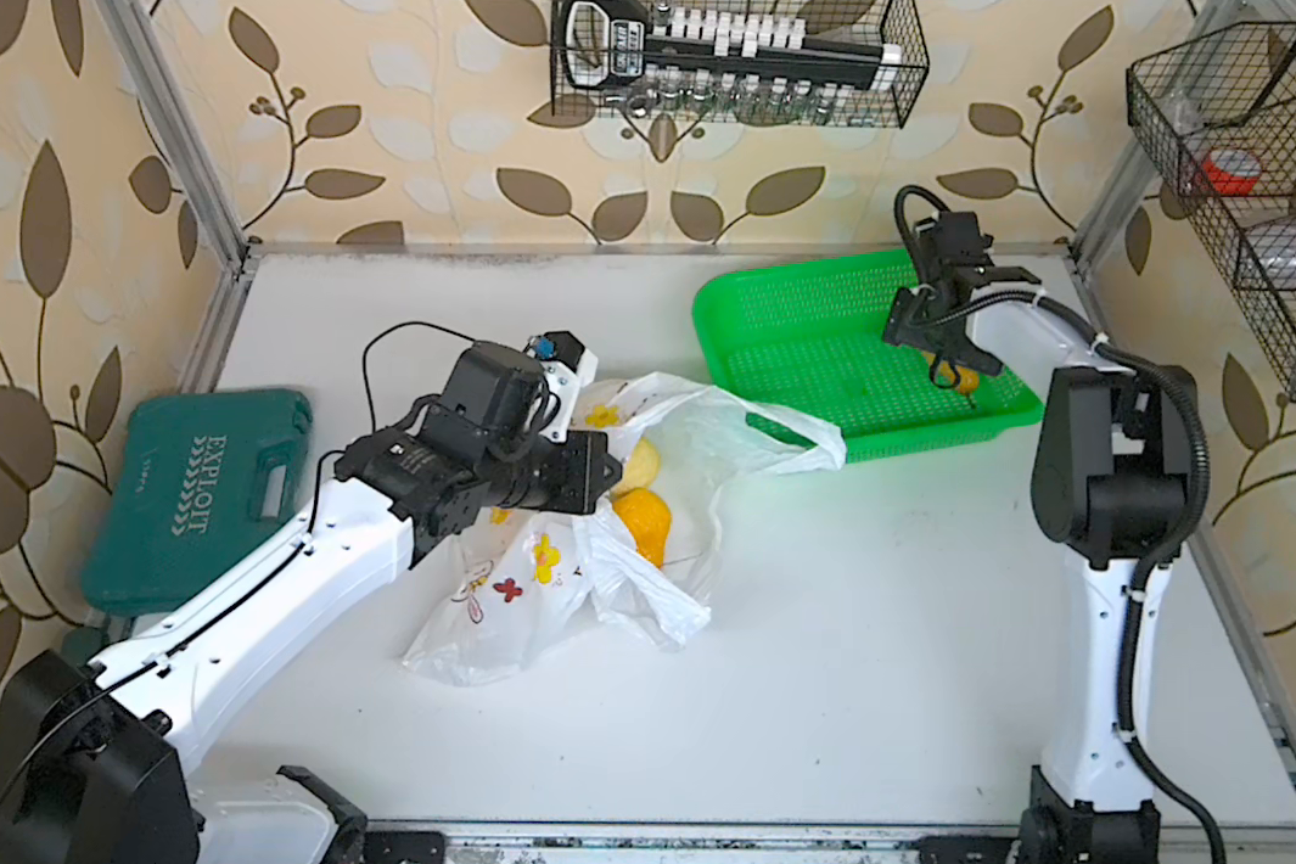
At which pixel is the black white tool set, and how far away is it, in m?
(613, 37), 0.856 m
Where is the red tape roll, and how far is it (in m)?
(1232, 172), 0.828 m
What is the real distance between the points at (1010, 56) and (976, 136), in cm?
11.4
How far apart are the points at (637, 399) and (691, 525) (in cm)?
18.5
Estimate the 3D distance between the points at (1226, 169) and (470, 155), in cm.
82.0
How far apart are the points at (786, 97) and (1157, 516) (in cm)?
50.5
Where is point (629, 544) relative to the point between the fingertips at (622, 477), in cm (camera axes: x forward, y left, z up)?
-6.0, -0.5, -4.6
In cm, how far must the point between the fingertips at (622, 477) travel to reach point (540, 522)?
8.3
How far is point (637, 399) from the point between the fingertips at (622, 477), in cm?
9.3
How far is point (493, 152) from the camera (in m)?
1.151
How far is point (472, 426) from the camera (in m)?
0.619
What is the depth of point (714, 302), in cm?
107.4
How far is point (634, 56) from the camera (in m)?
0.875
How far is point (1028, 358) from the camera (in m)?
0.714
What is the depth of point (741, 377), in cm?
109.9
